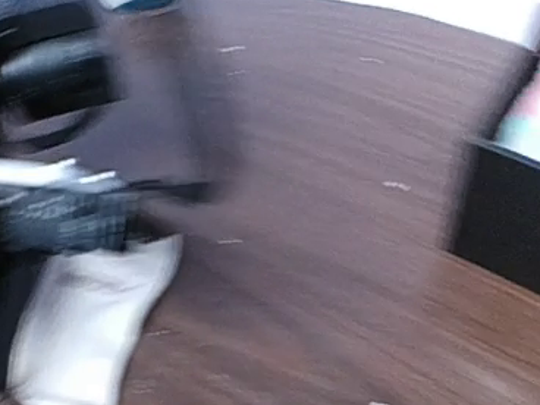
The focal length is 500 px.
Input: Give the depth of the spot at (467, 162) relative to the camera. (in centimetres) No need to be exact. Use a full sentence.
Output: Relative to the camera, the spot at (467, 162) sits at a depth of 23 centimetres.
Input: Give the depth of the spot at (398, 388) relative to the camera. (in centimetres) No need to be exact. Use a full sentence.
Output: Relative to the camera, the spot at (398, 388) sits at a depth of 21 centimetres.
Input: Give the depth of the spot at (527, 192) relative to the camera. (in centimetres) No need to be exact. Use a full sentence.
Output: Relative to the camera, the spot at (527, 192) sits at a depth of 22 centimetres.
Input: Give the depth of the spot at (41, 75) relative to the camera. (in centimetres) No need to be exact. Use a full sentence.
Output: Relative to the camera, the spot at (41, 75) sits at a depth of 22 centimetres.
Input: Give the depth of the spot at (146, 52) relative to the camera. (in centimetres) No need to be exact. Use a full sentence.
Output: Relative to the camera, the spot at (146, 52) sits at a depth of 50 centimetres.
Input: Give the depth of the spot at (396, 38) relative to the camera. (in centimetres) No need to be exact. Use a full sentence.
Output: Relative to the camera, the spot at (396, 38) sits at a depth of 49 centimetres.
